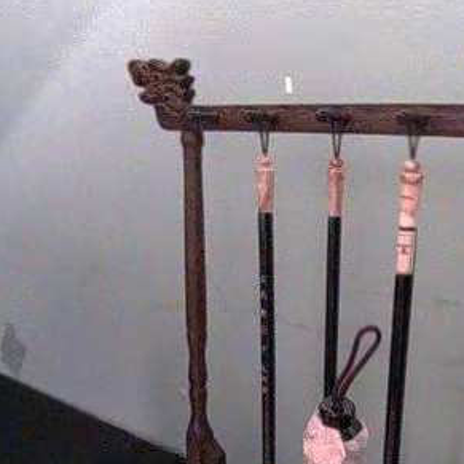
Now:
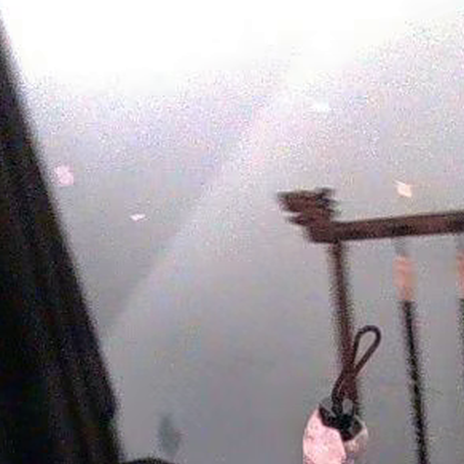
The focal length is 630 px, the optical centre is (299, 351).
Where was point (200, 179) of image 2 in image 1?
[50, 42]
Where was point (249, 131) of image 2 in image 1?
out of view
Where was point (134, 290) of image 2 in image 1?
out of view
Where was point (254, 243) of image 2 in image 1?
[110, 130]
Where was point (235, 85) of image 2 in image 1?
out of view
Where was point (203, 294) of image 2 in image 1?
[51, 186]
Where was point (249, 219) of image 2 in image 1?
[105, 99]
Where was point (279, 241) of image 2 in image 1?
[138, 130]
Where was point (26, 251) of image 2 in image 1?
out of view
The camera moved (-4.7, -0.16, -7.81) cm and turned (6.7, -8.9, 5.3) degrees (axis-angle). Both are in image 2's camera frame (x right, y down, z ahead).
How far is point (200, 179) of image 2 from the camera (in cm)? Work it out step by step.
Match in image 1: (50, 42)
Lens distortion: small
Without the rotation = (50, 42) rotated by (-6.7, 8.9, -5.3) degrees = (144, 158)
Parallax in x = 144 - 200 = -56 px
Pixels from centre = 144 - 299 = -155 px
Depth = (focal length * move right - pixels from centre * move ahead) / parallax = (630 * (-4.7) - (-155) * (-7.81)) / (-56) = (-2961 - 1210.55) / (-56) = -4171.55 / (-56) = 74.5 cm
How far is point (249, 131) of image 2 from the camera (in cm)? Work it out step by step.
Match in image 1: out of view, so can't triangulate
Depth by eye ≈ 65.7 cm
